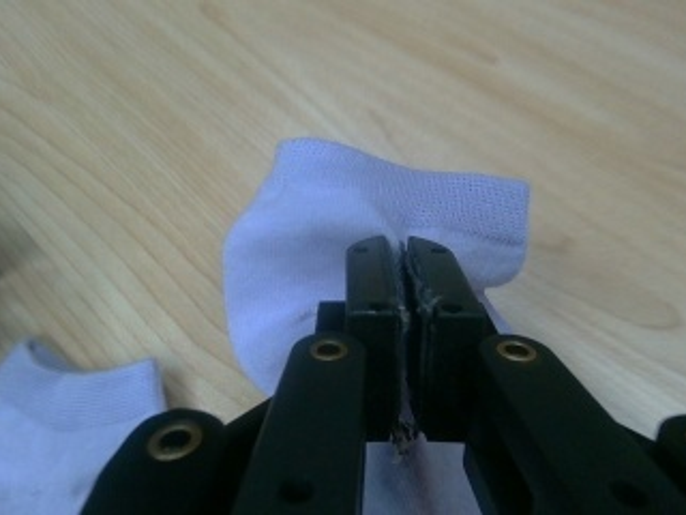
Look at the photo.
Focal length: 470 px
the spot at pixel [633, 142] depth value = 0.184 m
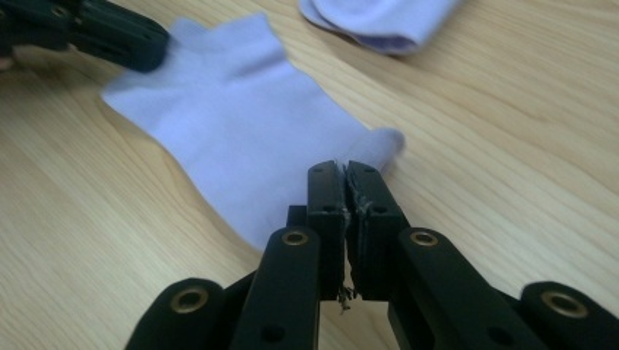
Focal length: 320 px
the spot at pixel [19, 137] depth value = 0.172 m
